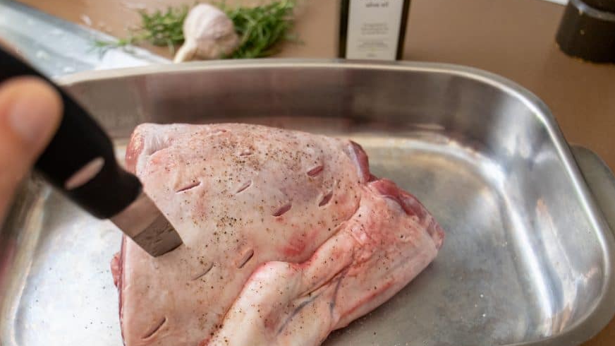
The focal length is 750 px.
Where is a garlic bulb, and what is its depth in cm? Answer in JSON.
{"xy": [207, 34], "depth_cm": 62.3}
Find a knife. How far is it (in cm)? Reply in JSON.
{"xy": [67, 147], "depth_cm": 30.5}
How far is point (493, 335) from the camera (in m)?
0.48
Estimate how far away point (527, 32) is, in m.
0.67
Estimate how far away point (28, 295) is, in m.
0.51
